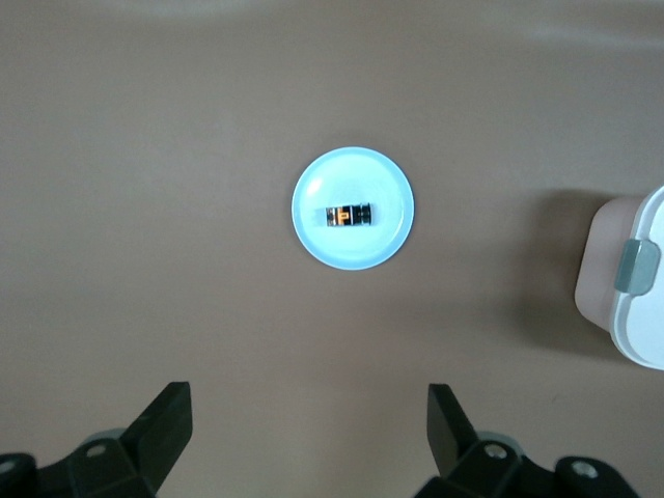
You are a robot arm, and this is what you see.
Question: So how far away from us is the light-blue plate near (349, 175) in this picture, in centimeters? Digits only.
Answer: 61.8

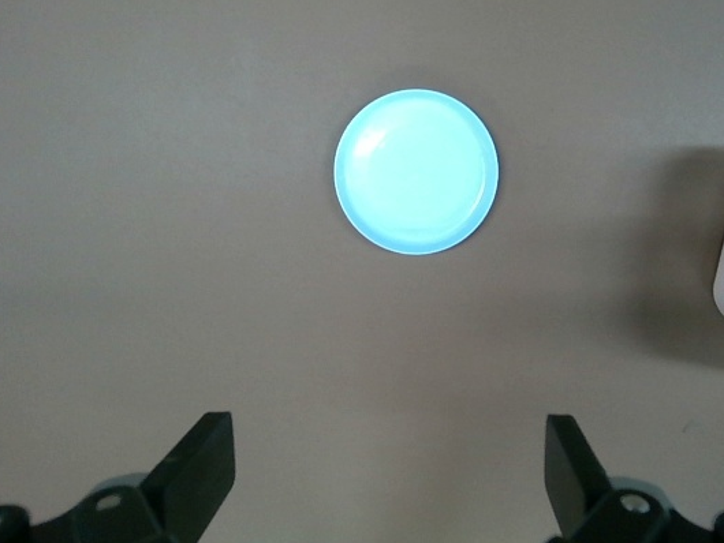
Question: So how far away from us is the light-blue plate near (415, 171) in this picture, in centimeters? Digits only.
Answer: 60.9

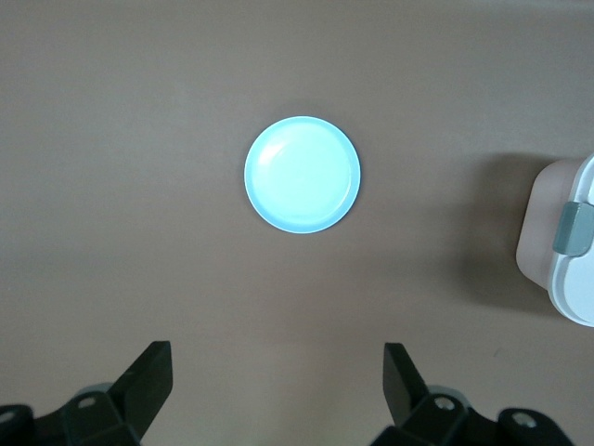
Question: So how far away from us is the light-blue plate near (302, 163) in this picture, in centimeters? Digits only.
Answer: 58.2

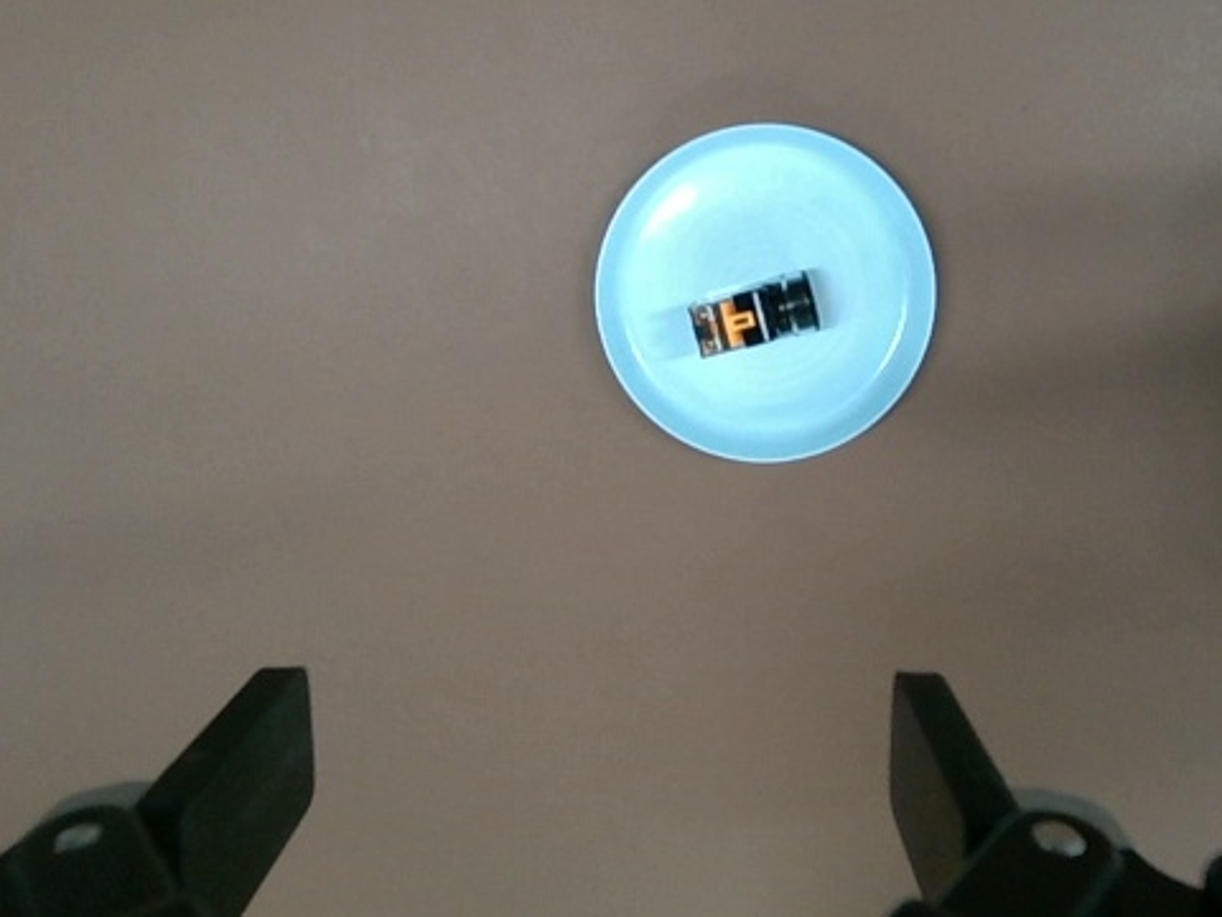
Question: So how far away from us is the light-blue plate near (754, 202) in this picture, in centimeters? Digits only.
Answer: 54.4

